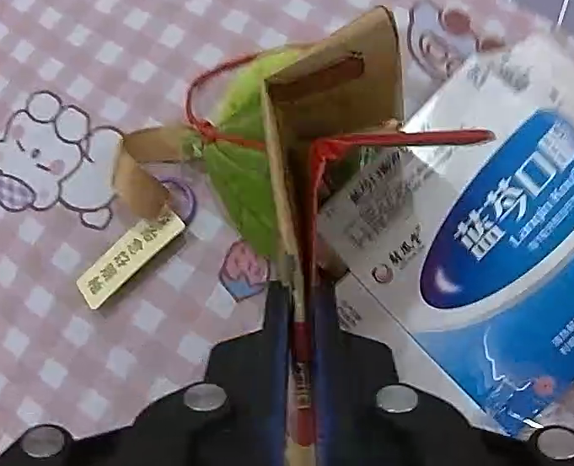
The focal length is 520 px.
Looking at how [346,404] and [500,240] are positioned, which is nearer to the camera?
[346,404]

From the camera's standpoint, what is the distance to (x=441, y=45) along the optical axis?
0.820 feet

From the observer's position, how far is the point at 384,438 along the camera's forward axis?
7.7cm

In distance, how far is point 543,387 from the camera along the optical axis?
18.5 cm

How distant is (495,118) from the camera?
18.8cm

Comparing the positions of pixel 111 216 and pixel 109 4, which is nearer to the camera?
pixel 111 216

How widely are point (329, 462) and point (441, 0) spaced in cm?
25.6

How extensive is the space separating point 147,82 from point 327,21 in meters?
0.098

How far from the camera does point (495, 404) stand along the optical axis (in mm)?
188

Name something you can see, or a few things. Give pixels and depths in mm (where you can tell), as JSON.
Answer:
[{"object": "flat brown cardboard sleeve", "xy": [364, 100]}, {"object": "pink checked tablecloth", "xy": [28, 255], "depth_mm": 227}, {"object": "smooth blue-and-white box", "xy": [534, 255], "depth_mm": 182}]

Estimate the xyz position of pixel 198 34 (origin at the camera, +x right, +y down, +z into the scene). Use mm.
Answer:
(-46, -101, 251)

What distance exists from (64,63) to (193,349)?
16.1 cm

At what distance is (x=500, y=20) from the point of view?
9.97 inches

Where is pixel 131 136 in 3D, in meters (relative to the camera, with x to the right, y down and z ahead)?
(-0.071, -0.042, 0.226)

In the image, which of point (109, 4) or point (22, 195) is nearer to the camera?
point (22, 195)

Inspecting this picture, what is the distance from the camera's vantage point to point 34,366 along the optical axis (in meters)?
0.217

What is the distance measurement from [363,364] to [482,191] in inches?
4.51

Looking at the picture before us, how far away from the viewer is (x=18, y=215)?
231 mm
